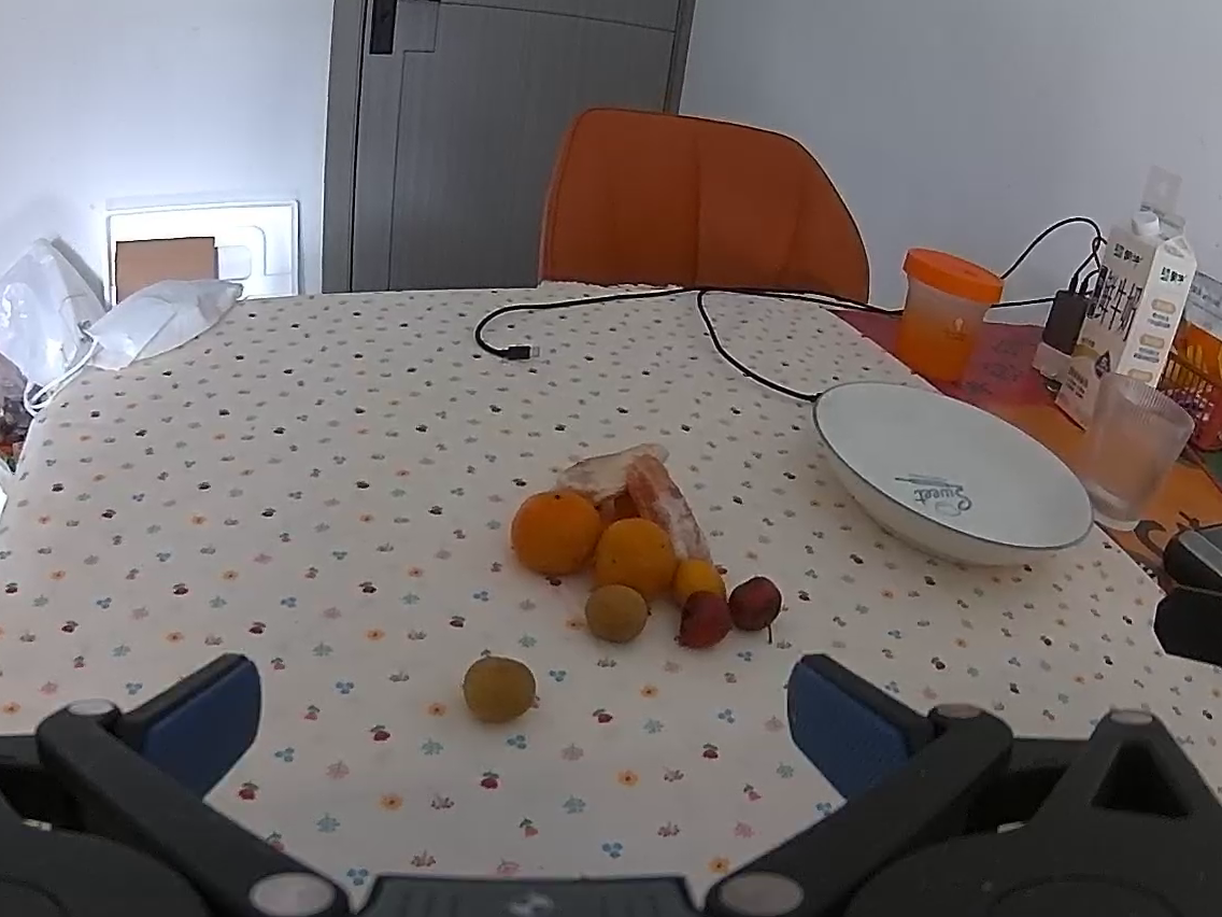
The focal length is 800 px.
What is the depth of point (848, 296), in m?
0.997
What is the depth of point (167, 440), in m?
0.449
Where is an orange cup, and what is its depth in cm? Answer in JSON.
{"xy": [953, 294], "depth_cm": 64.6}
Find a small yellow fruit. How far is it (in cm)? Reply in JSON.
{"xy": [619, 615], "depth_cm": 34.3}
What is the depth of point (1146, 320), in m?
0.566
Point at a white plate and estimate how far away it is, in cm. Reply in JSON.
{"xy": [958, 483], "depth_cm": 49.8}
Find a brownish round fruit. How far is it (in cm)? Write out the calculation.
Position in the image: (498, 687)
Endpoints: (463, 689), (535, 689)
Size in pixels = 535 - 463 = 72 px
Physical size ≈ 2.7 cm
Depth = focal length × physical size / size in pixels = 800 × 2.7 / 72 = 30.0 cm
